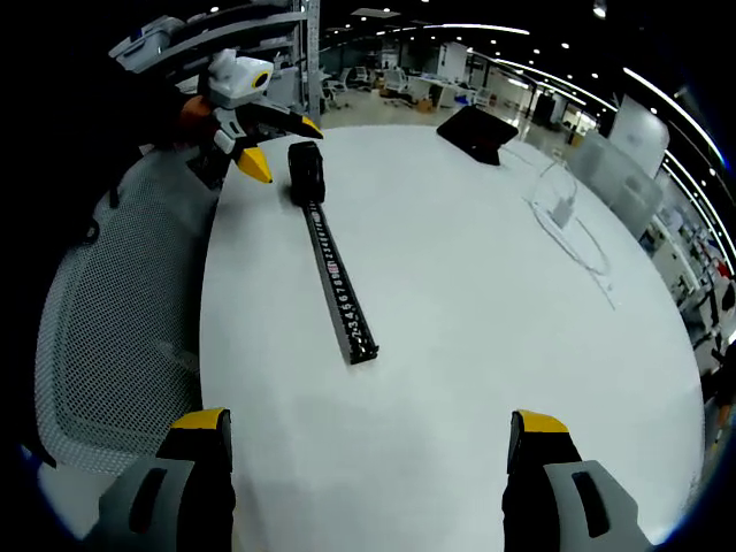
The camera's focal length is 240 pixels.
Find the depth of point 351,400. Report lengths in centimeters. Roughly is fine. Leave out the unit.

18

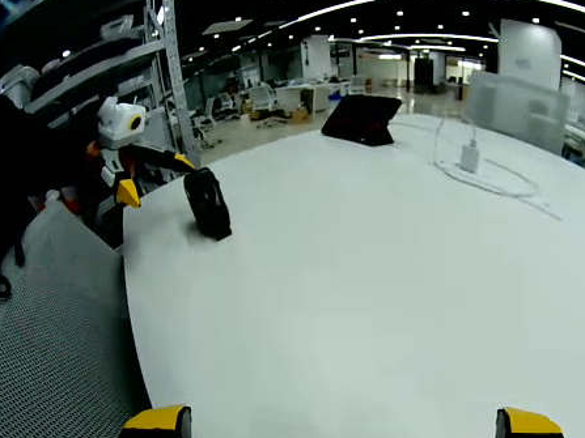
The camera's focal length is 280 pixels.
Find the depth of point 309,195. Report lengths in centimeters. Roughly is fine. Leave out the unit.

43

